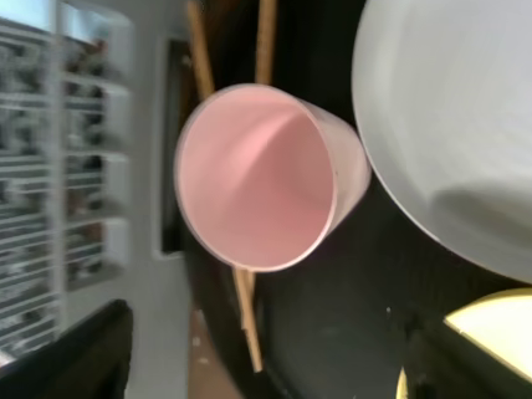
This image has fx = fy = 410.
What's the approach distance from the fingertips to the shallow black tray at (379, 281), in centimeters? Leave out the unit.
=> 11.1
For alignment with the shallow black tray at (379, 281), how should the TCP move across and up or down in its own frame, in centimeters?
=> 6.5 to the right; 7.9 down
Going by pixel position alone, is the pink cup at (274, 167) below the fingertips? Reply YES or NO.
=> NO
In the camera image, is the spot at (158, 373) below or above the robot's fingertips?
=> below
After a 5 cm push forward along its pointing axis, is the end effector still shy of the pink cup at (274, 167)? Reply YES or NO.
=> YES
